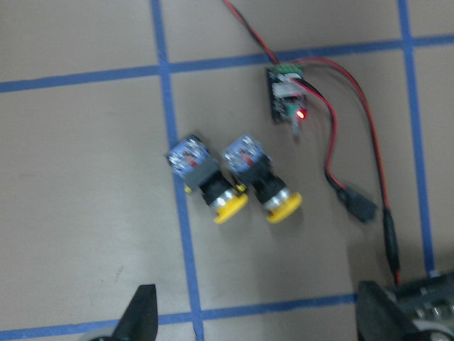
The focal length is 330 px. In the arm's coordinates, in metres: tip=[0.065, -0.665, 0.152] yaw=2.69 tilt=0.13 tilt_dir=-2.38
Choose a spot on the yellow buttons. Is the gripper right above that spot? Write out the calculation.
Yellow buttons: pixel (213, 186)
Spot straight below the gripper: (235, 231)
Gap right in the image ≈ -0.020 m
Gap up in the image ≈ 0.046 m
Image right, in the arm's axes = (cos(yaw), sin(yaw)) = (cos(2.69), sin(2.69)) = (-0.900, 0.436)
Image up, in the arm's axes = (-sin(yaw), cos(yaw)) = (-0.436, -0.900)
Move = gap right · image right + gap up · image up = -0.020 · (-0.900, 0.436) + 0.046 · (-0.436, -0.900) = (-0.002, -0.050) m
Target = tip + move = (0.065, -0.665) + (-0.002, -0.050) = (0.063, -0.715) m
Distance to move = √((-0.002)² + (-0.050)²) = 0.050 m
Lined up (within 0.02 m)? 0.050 ≥ 0.02, so no
